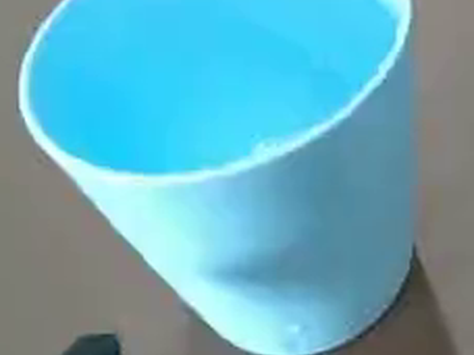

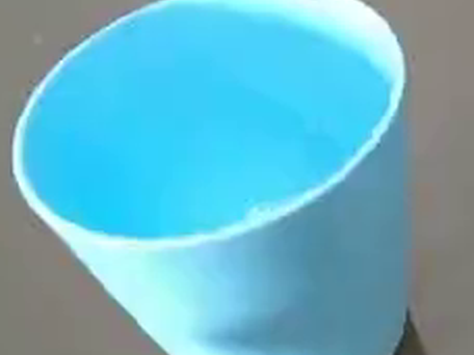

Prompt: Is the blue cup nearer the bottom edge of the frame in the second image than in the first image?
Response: yes

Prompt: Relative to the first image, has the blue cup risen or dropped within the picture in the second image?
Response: dropped

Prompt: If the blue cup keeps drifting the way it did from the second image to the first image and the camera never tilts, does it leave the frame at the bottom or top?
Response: top

